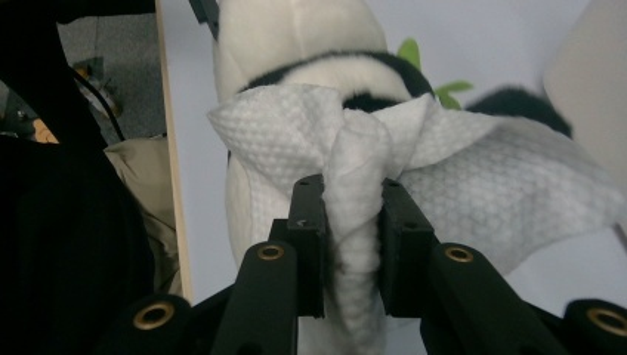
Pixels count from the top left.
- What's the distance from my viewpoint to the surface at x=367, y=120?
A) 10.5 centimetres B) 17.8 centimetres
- A
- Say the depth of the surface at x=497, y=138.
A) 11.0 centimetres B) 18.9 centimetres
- A
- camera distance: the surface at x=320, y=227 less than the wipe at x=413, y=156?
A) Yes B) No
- A
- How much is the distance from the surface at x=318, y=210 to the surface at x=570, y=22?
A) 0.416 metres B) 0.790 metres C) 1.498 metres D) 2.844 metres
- A
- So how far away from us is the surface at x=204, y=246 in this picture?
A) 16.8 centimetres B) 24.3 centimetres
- B
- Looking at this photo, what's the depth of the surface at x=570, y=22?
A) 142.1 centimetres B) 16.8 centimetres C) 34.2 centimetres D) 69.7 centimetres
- C
